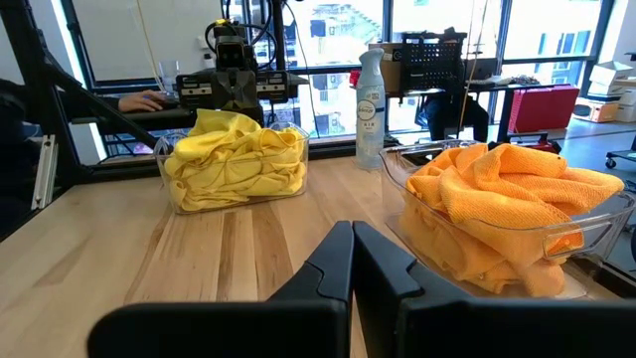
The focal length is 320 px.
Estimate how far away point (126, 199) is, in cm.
59.9
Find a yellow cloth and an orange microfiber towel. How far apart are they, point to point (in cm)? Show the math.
Yellow cloth: pixel (237, 159), depth ≈ 50.1 cm
Orange microfiber towel: pixel (507, 190), depth ≈ 32.0 cm
Offset across the image ≈ 32.0 cm
Depth offset = 50.1 − 32.0 = 18.1 cm
Straight-line distance = √(offset across the image² + depth offset²) = √(32.0² + 18.1²) = 36.8 cm
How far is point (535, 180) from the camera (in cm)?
31.8
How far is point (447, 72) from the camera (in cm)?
260.6
